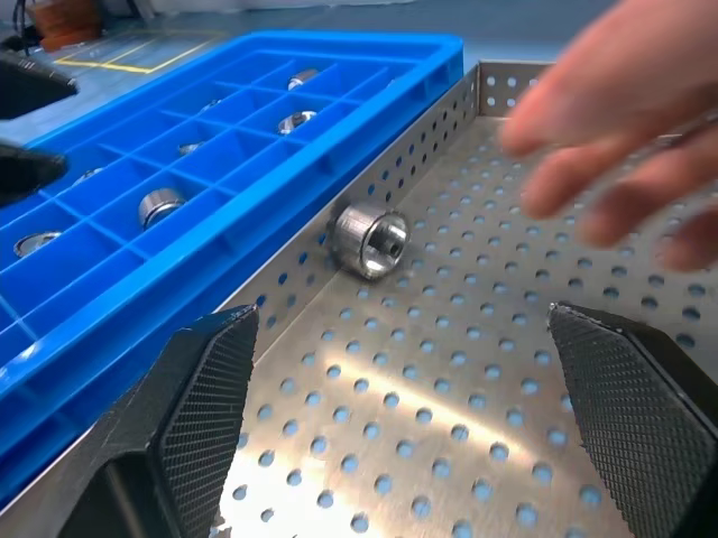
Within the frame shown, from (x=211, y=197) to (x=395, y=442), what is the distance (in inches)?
6.85

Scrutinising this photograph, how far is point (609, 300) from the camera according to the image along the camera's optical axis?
208 mm

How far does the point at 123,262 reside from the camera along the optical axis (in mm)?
236

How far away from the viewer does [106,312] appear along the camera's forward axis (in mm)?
169

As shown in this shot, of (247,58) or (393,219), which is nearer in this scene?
(393,219)

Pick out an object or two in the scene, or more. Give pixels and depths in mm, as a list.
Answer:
- steel tray (449, 426): 179 mm

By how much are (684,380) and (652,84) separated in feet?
0.219

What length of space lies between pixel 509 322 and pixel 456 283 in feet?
0.122

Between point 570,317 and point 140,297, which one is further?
point 140,297

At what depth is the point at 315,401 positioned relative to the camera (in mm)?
199

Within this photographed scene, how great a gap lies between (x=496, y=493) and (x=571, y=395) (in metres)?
0.085

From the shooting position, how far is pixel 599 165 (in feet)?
0.475

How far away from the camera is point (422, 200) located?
11.59 inches

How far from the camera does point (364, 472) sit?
17.2 centimetres

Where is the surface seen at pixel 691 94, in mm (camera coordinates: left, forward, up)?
(-86, 112, 44)

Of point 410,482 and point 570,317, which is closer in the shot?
point 570,317

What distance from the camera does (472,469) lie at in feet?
0.542

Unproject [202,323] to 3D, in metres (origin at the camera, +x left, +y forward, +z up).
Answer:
(0.029, 0.086, -0.011)
